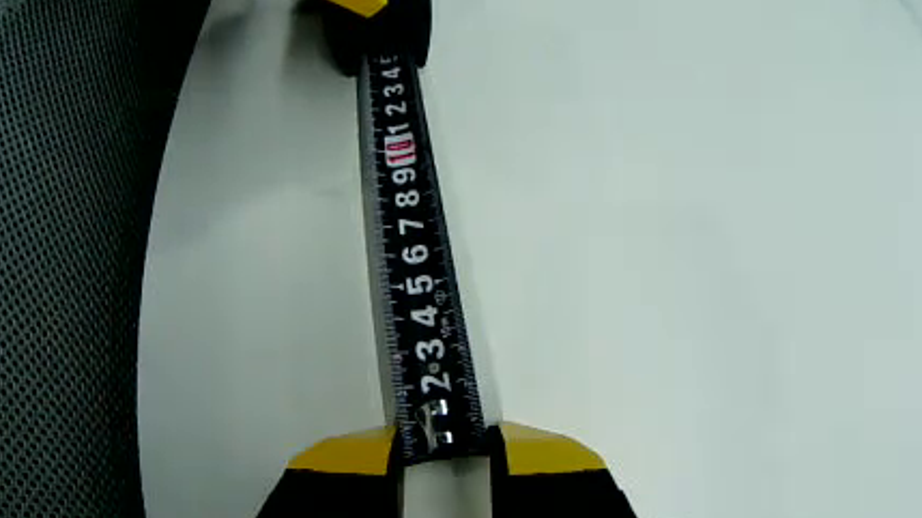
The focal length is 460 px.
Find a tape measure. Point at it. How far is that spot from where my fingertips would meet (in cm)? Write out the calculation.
Where the fingertips would meet: at (448, 423), depth: about 12.5 cm
Tape measure: at (420, 319), depth: about 13.0 cm
Forward = object depth - fingertip depth = 13.0 - 12.5 = 0.5 cm
Right of the fingertips: about -0.8 cm
Down from the fingertips: about -3.2 cm
Distance = sqrt(forward^2 + right^2 + down^2) = sqrt(0.5^2 + (-0.8)^2 + (-3.2)^2) = 3.3 cm
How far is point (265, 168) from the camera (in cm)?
17.2
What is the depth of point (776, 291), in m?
0.14
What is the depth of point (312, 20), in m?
0.21
